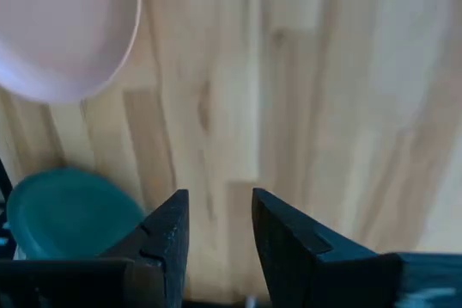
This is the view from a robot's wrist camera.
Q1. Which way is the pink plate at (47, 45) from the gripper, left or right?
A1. left

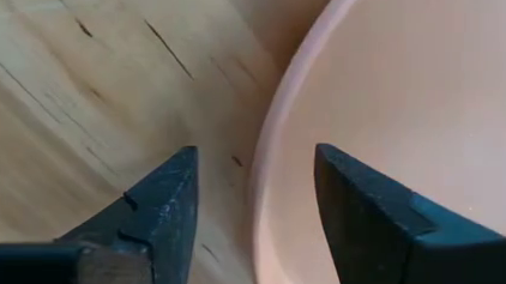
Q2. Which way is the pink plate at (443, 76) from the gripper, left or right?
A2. right

